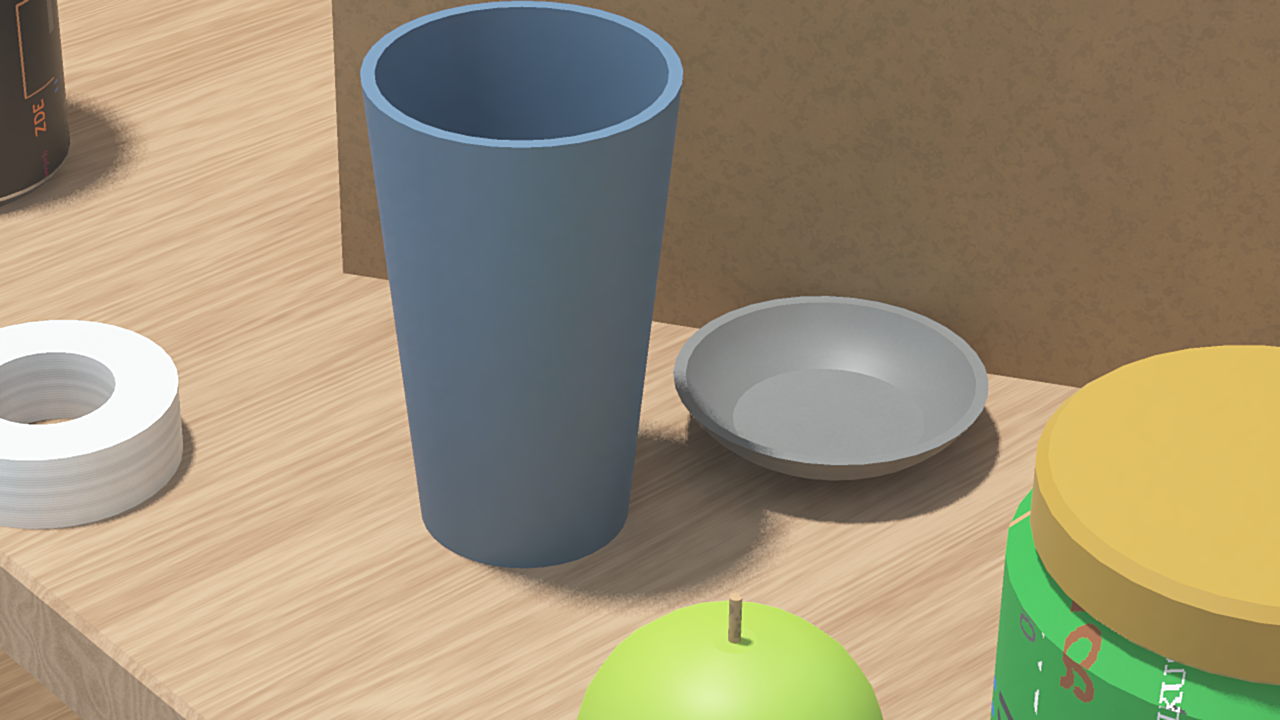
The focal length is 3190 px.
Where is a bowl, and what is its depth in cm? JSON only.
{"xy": [830, 386], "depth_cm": 78.2}
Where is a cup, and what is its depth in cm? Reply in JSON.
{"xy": [522, 263], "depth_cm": 67.1}
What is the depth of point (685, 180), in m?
0.79
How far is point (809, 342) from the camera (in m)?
0.79
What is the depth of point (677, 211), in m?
0.80
